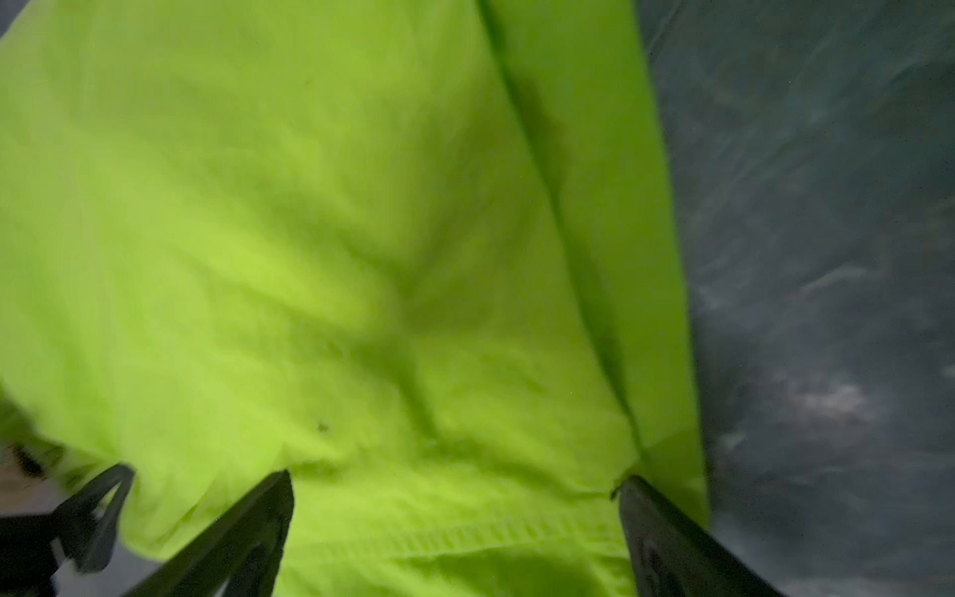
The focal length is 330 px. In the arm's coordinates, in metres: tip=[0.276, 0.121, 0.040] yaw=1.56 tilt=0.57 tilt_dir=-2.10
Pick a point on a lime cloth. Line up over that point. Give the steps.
Lime cloth: at (403, 359)
Spot straight below the gripper: (489, 439)
Error right in the image ≈ -0.034 m
Error up in the image ≈ 0.023 m
Image right, in the arm's axes = (cos(yaw), sin(yaw)) = (cos(1.56), sin(1.56)) = (0.011, 1.000)
Image up, in the arm's axes = (-sin(yaw), cos(yaw)) = (-1.000, 0.011)
Move = error right * image right + error up * image up = -0.034 * (0.011, 1.000) + 0.023 * (-1.000, 0.011) = (-0.023, -0.034) m
Goal = tip + move = (0.276, 0.121) + (-0.023, -0.034) = (0.253, 0.087) m
Distance to move = sqrt((-0.023)^2 + (-0.034)^2) = 0.041 m
Lined up before moving (within 0.02 m)? 0.041 >= 0.02, so no
